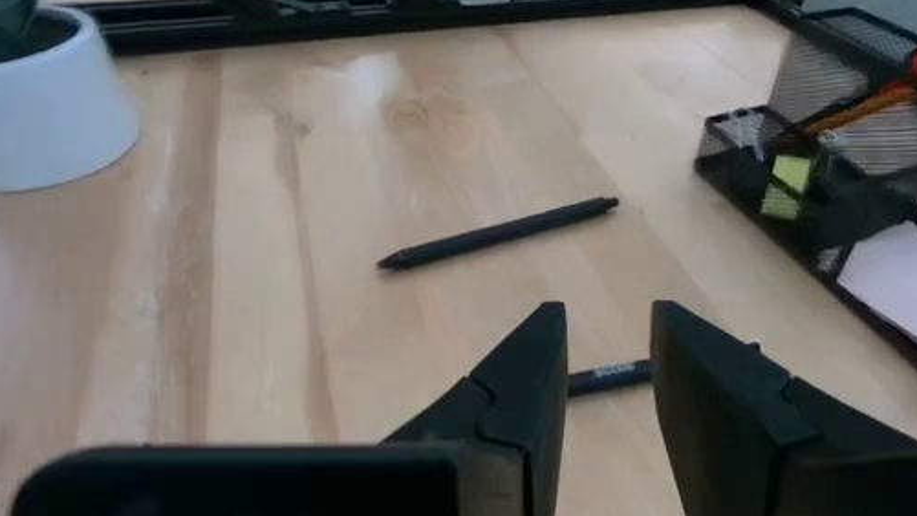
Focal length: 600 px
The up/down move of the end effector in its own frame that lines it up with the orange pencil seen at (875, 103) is 4 mm up.
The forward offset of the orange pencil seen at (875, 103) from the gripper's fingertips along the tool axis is 237 mm.
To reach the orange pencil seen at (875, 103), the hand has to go right.
